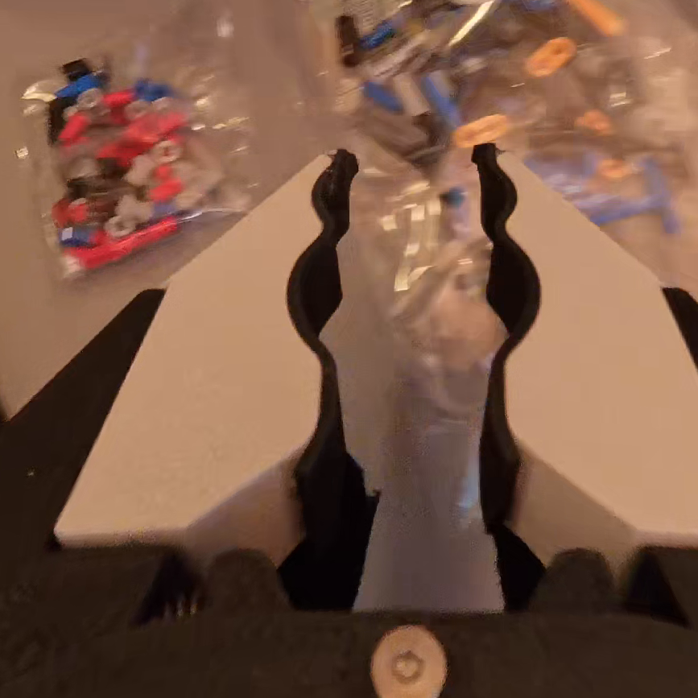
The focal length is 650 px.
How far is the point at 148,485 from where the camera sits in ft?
0.240

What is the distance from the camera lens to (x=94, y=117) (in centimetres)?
22.7

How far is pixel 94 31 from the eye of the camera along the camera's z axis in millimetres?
236

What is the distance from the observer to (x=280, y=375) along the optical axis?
0.271ft

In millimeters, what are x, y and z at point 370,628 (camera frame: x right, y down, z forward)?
(2, 21, 57)

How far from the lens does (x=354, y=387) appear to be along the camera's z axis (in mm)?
202

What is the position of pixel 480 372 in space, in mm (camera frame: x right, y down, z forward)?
(39, 5, 192)

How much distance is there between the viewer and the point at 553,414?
7.6 centimetres

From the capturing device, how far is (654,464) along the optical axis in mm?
70

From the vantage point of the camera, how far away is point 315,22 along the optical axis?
213mm

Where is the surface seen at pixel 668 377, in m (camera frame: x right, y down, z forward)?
(0.039, 0.003, 0.078)

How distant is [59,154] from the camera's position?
0.761 feet
